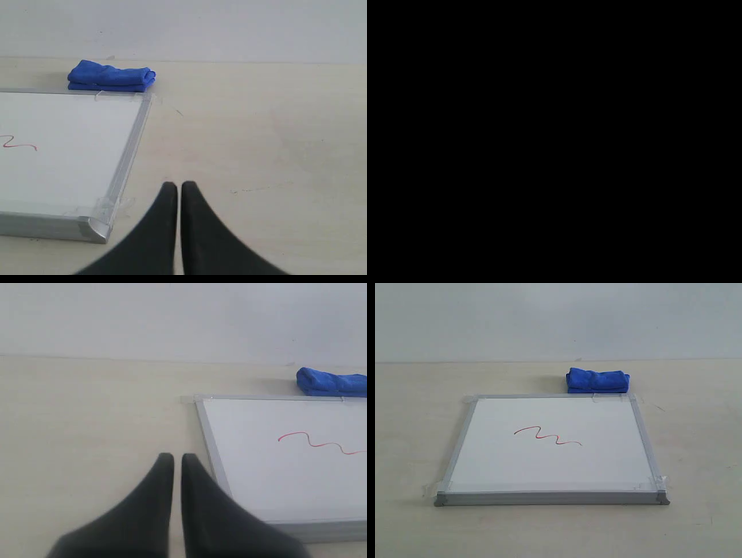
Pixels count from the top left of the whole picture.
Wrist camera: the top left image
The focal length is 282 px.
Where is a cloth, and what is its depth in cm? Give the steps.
Location: (112, 77)
Edges: (68, 74), (155, 77)
Size in the image = √((155 − 68)² + (77 − 74)²) = 87 px
Actual size ≈ 16.4 cm
Depth = focal length × actual size ÷ size in the image = 282 × 16.4 ÷ 87 = 53.2 cm
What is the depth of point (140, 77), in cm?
52.3
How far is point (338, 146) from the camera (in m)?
0.412
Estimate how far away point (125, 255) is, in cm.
6.6
